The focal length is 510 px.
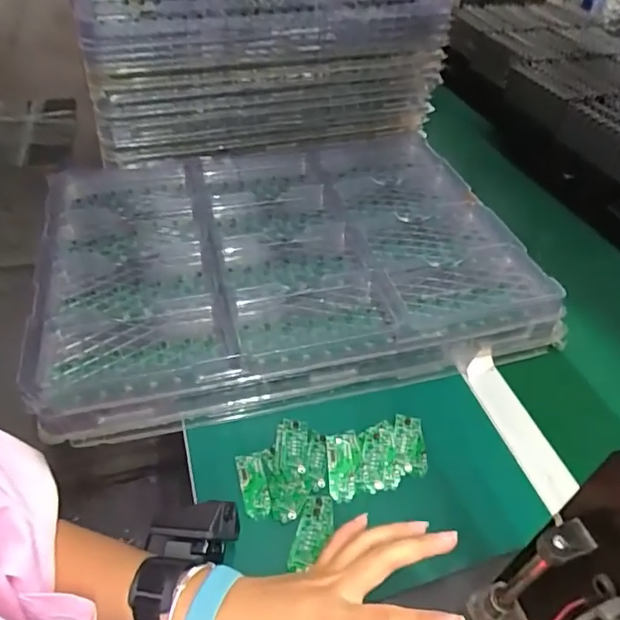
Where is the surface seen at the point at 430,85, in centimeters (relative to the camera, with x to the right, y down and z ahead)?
(20.6, -38.4, 87.3)

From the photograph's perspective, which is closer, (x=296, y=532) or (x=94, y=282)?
(x=296, y=532)

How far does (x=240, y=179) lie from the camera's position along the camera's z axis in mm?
758

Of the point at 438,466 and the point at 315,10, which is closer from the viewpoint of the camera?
the point at 438,466

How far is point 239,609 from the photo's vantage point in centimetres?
32.7

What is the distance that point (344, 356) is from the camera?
1.701ft

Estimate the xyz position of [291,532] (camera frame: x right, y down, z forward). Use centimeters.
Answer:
(-1.5, 18.6, 42.6)

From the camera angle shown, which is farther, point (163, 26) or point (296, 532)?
point (163, 26)

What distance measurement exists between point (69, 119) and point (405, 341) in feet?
4.754

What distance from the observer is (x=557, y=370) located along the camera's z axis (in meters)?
0.700

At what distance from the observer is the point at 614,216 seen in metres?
0.807

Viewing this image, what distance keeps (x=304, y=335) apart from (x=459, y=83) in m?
0.866

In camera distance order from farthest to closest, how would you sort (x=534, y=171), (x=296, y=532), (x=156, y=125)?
(x=534, y=171) → (x=156, y=125) → (x=296, y=532)

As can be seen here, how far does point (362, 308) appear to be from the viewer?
22.06 inches

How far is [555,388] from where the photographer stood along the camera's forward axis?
27.64 inches

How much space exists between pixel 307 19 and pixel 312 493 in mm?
659

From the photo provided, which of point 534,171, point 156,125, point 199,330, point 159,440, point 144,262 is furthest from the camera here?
point 159,440

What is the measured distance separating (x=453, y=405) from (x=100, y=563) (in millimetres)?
356

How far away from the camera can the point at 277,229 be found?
660 mm

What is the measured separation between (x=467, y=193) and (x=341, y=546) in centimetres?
50.3

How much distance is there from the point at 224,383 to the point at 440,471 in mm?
221

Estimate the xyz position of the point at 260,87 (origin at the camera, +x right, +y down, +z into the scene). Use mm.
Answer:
(-75, -335, 769)

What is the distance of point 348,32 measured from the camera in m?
0.774
